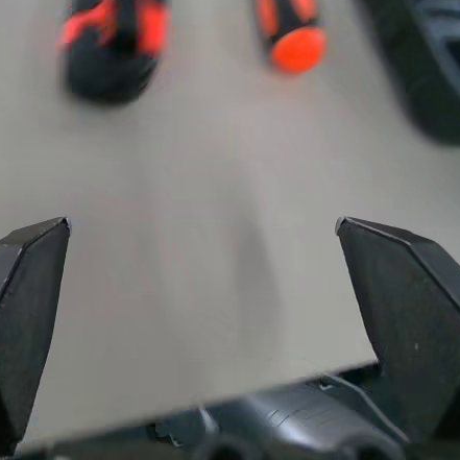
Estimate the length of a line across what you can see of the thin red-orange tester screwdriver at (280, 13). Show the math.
True size ≈ 2.5 cm
Endpoints: (257, 21), (316, 3)
Size in pixels = √((316 − 257)² + (21 − 3)²) = 62 px
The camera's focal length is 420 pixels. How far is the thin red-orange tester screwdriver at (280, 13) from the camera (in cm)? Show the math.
Depth = focal length × true size ÷ size in pixels = 420 × 2.5 ÷ 62 = 16.9 cm
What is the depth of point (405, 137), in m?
0.19
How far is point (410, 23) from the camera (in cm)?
18.4
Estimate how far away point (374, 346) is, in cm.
8.4
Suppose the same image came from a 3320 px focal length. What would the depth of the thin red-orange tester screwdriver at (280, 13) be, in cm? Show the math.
Depth = focal length × true size ÷ size in pixels = 3320 × 2.5 ÷ 62 = 133.9 cm
